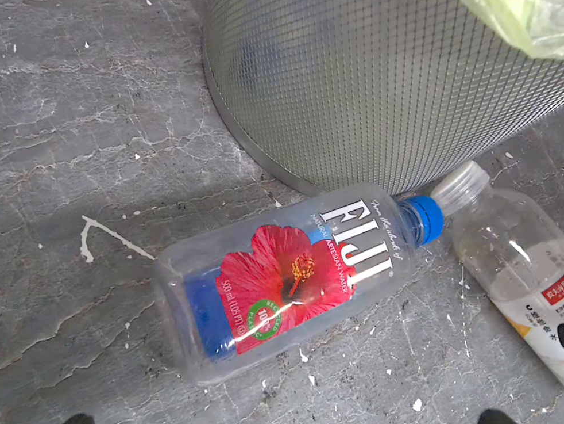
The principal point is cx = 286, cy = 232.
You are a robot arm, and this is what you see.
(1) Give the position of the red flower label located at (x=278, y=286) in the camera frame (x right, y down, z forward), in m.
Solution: (-0.004, 0.026, 0.172)
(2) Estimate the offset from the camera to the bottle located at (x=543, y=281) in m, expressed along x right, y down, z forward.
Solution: (0.176, 0.037, 0.265)
